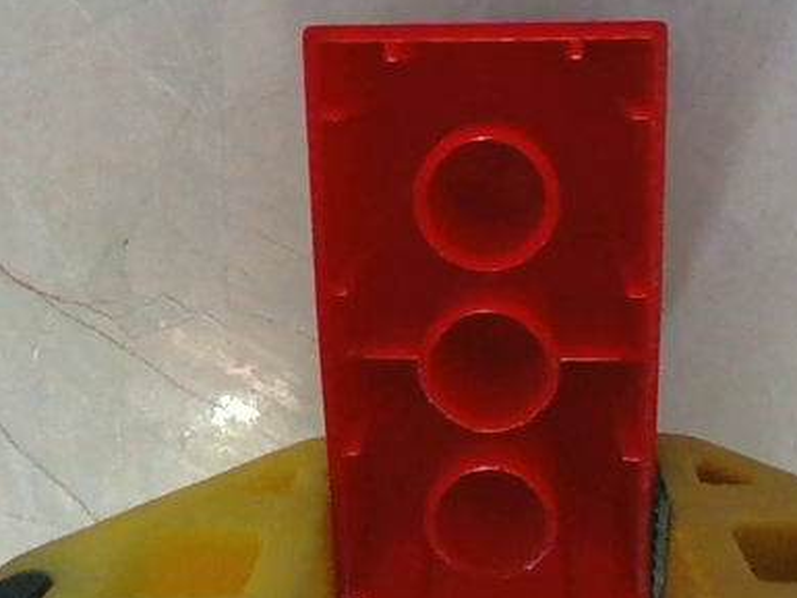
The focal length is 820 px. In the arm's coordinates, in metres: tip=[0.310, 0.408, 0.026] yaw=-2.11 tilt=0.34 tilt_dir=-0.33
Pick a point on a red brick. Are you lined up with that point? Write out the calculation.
Red brick: at (491, 342)
Where the gripper would land: (496, 485)
Gap right in the picture ≈ 0.001 m
Gap up in the picture ≈ 0.022 m
Picture right, in the arm's axes = (cos(yaw), sin(yaw)) = (cos(-2.11), sin(-2.11)) = (-0.513, -0.858)
Picture up, in the arm's axes = (-sin(yaw), cos(yaw)) = (0.858, -0.513)
Move = gap right × picture right + gap up × picture up = 0.001 × (-0.513, -0.858) + 0.022 × (0.858, -0.513) = (0.018, -0.012) m
Target = tip + move = (0.310, 0.408) + (0.018, -0.012) = (0.328, 0.396) m
Distance to move = √(0.018² + (-0.012)²) = 0.022 m
Lined up (within 0.02 m)? 0.022 ≥ 0.02, so no
